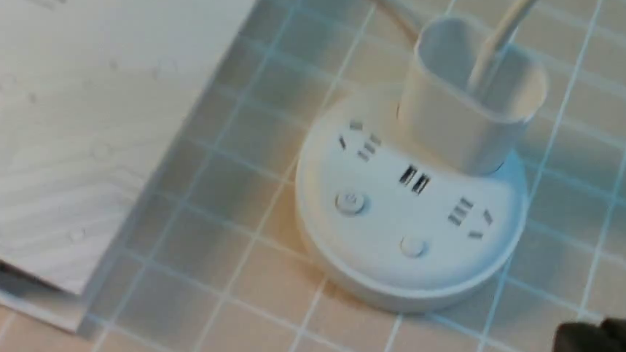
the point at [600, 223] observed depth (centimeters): 40
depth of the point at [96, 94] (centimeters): 37
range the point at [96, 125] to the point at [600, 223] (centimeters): 30
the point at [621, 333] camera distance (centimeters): 10
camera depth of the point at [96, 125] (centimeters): 36
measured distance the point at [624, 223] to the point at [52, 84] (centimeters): 34
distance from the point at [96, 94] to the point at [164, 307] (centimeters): 12
